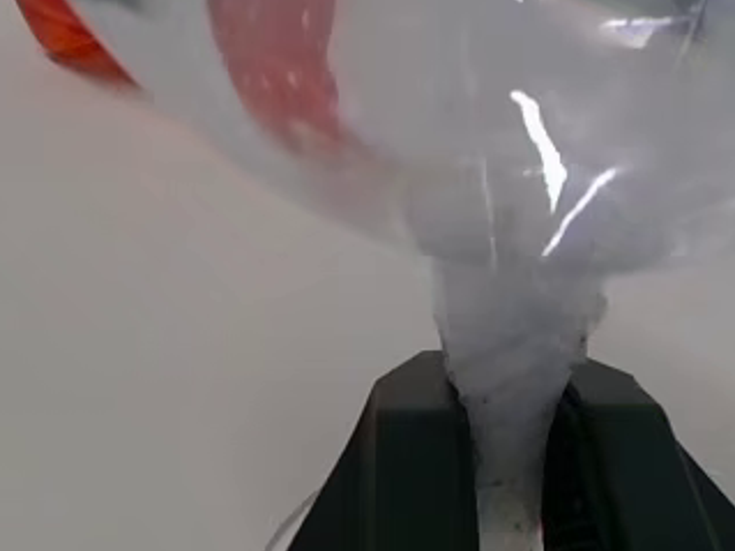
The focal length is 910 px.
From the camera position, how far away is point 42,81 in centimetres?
21.6

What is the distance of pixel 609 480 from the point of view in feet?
0.226

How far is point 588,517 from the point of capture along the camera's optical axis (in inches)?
2.70

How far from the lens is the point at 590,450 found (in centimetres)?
7.2

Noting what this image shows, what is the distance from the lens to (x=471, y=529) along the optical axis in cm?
6.6

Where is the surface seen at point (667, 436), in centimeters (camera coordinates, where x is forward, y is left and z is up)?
(7.3, -2.5, -1.3)

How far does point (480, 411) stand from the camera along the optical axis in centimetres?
7.9

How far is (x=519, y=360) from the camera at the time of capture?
7.9 cm

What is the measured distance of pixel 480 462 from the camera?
8.3 cm

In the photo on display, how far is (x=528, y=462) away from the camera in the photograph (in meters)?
0.083
